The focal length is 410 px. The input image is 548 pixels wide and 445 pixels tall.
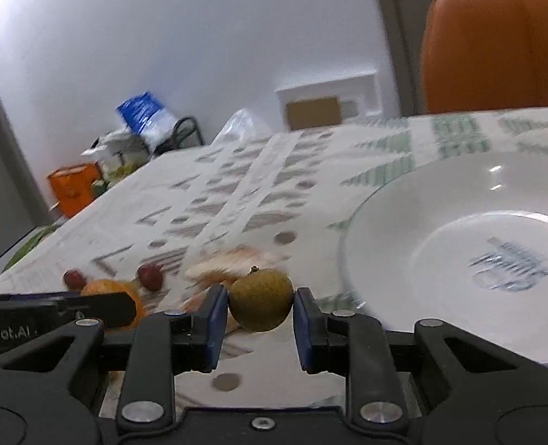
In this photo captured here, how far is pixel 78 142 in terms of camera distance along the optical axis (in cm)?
239.5

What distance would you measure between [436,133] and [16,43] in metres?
2.795

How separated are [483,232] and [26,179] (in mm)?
2883

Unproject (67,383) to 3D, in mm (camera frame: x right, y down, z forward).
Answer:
(-36, 29, 61)

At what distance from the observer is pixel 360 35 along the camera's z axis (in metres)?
1.542

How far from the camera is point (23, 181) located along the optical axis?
2462 mm

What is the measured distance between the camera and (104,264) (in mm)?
376

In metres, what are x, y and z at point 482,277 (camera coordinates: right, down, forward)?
(0.131, 0.036, 0.231)

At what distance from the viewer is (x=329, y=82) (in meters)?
1.674

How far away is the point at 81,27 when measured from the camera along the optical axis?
6.338 feet

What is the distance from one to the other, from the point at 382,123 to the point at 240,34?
1426 mm

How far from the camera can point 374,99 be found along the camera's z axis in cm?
165.0

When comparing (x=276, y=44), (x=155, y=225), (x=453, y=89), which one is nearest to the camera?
(x=155, y=225)

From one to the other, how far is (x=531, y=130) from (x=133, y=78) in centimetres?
206.2

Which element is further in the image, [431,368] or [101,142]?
[101,142]

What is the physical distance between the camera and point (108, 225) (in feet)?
1.533

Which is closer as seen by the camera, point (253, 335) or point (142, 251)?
point (253, 335)
